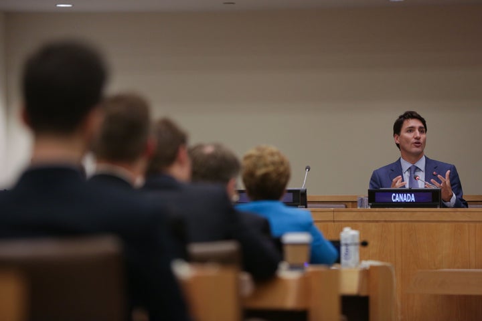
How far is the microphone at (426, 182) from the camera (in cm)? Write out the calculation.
Edge pixels: (414, 176), (436, 188)
True size parallel to the image plane ≈ 19.8 cm
Apparent size = √((436 − 414)² + (188 − 176)²) = 25 px
Focal length ≈ 1620 px
Distance from the camera = focal length × true size / apparent size = 1620 × 19.8 / 25 = 1283.0 cm
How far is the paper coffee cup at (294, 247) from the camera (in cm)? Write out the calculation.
Edge pixels: (296, 232), (296, 265)
True size parallel to the image plane ≈ 11.8 cm
Apparent size = 265 − 232 = 33 px
Distance from the camera = focal length × true size / apparent size = 1620 × 11.8 / 33 = 579.3 cm
